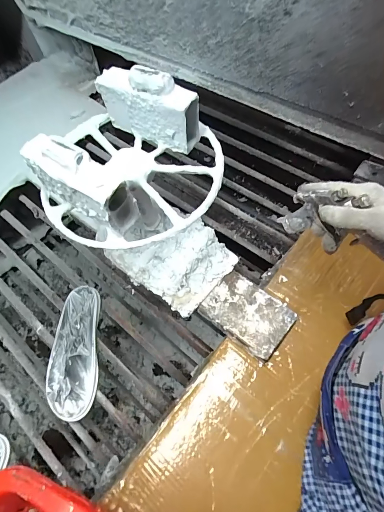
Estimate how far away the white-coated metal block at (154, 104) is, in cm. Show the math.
Opposite edges: (95, 80), (199, 128)
True span ≈ 17.2 cm
Span in the image = sqrt((199 - 95)^2 + (128 - 80)^2) = 115 px
Focal length ≈ 300 px
Depth = focal length * true span / span in the image = 300 * 17.2 / 115 = 44.9 cm
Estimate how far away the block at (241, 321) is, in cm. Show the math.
Opposite edges: (214, 288), (283, 339)
True span ≈ 16.5 cm
Span in the image = sqrt((283 - 214)^2 + (339 - 288)^2) = 86 px
Depth = focal length * true span / span in the image = 300 * 16.5 / 86 = 57.6 cm
